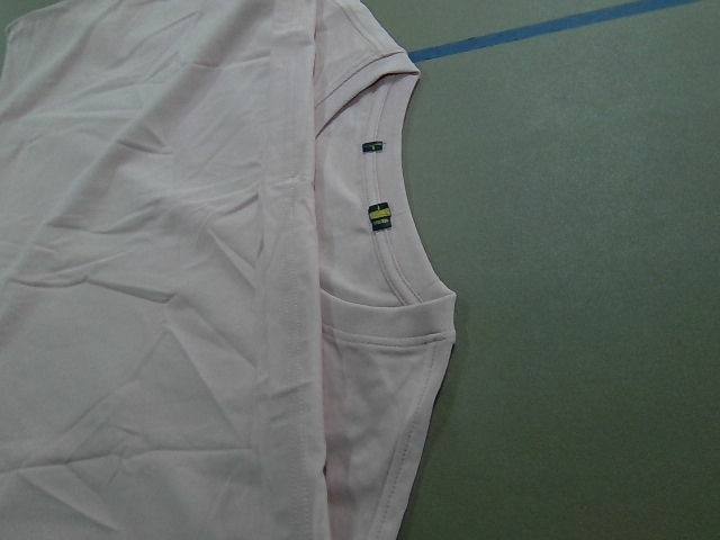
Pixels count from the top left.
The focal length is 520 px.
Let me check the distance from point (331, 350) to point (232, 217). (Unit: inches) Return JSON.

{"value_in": 4.4}

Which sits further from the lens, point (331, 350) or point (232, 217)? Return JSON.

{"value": "point (232, 217)"}

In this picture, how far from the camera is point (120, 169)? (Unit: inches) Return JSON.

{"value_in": 14.4}

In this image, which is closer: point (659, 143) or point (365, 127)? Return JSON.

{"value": "point (659, 143)"}

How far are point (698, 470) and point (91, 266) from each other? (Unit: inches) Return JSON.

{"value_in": 13.7}

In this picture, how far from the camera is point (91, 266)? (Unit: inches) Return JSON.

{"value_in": 13.3}

